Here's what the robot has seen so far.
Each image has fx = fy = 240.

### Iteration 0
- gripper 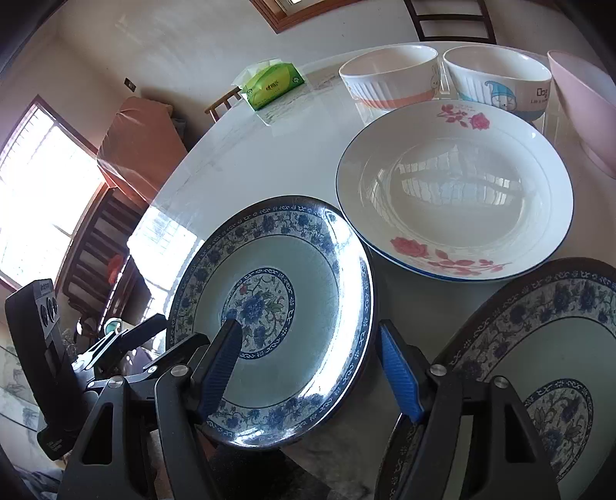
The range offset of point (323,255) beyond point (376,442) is 6.5 cm.
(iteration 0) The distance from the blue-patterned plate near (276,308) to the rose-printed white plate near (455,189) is 15.5 cm.
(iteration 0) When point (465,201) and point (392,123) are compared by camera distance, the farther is point (392,123).

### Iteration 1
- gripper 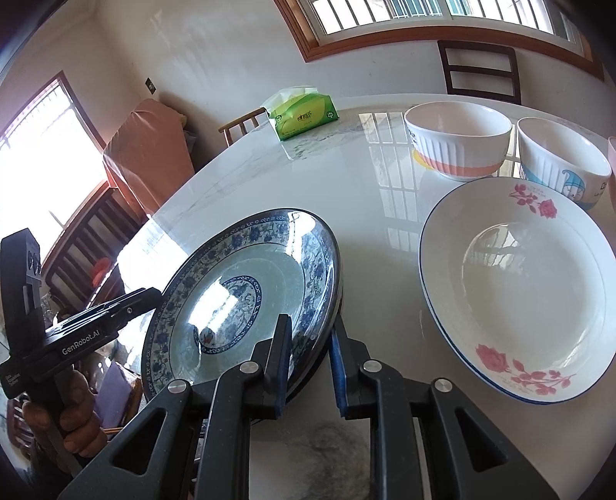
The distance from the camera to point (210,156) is 210.3 cm.
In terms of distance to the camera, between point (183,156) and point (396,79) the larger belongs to point (183,156).
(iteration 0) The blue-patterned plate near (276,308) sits 16.5 cm from the camera.

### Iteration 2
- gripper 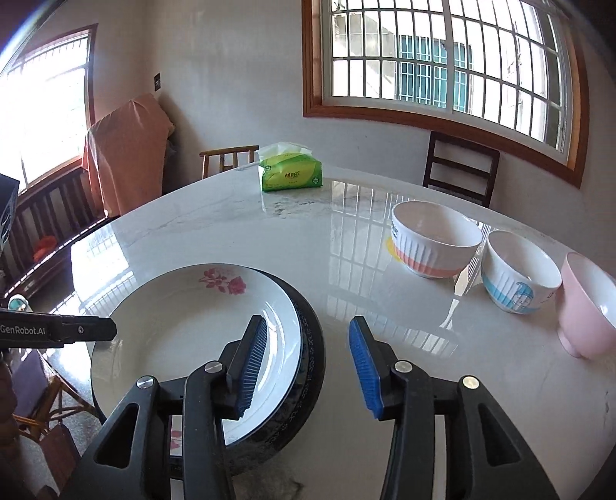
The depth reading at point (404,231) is 23.0 cm.
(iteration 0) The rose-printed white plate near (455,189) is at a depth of 14.1 cm.
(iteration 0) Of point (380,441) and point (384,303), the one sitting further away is point (384,303).

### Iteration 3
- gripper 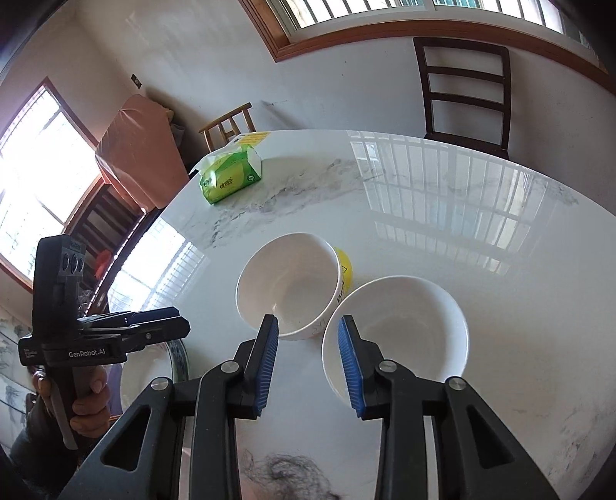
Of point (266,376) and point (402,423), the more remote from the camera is point (266,376).
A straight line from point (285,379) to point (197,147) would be 249.4 cm long.
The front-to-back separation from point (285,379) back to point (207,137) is 108.7 cm.
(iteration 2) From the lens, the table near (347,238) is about 32.8 cm away.
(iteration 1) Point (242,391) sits 6.6 cm from the camera.
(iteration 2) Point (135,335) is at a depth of 15.9 cm.
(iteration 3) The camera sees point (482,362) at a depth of 16.3 cm.
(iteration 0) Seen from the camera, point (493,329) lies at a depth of 8.2 cm.
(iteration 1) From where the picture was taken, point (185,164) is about 185.9 cm away.
